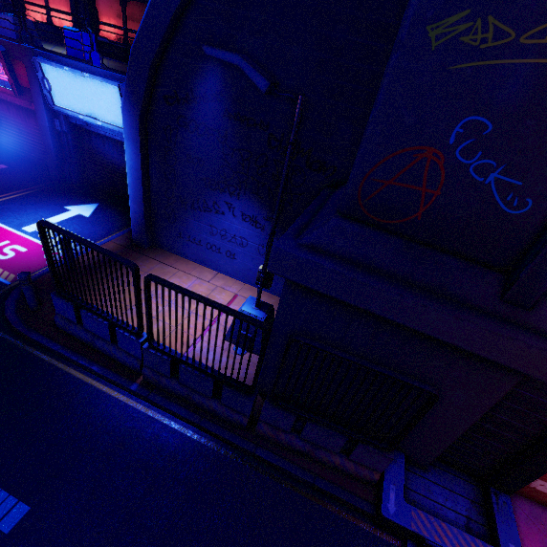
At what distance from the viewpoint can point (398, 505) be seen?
215 inches

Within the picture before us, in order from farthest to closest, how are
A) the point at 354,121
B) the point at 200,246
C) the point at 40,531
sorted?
1. the point at 200,246
2. the point at 354,121
3. the point at 40,531

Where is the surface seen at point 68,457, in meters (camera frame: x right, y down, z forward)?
(-3.63, 3.27, 5.56)

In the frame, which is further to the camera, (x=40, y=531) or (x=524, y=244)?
(x=40, y=531)

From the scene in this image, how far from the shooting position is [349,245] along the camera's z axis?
4619 millimetres

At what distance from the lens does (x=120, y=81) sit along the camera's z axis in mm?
10070

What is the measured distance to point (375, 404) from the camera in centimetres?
585

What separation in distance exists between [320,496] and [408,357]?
3.21 metres

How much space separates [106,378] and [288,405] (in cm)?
401

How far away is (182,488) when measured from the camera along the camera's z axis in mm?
5484

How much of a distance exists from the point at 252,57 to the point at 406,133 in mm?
4709

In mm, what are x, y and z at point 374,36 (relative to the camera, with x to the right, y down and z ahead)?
(1952, -4548, 5816)

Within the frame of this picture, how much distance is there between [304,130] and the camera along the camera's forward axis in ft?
23.4

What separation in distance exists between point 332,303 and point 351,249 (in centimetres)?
101

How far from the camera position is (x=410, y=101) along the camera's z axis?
3.69 meters

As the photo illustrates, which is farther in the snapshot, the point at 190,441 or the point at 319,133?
the point at 319,133

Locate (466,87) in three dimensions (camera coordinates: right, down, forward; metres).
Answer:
(2.21, -2.13, 3.43)

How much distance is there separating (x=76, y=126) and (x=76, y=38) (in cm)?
312

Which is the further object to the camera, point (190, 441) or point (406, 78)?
point (190, 441)

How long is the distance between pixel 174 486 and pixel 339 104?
26.8 ft

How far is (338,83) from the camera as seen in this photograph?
6417 mm

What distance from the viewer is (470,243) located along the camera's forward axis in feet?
13.8

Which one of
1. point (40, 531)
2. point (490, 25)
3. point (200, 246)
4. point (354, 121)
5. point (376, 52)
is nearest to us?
point (490, 25)
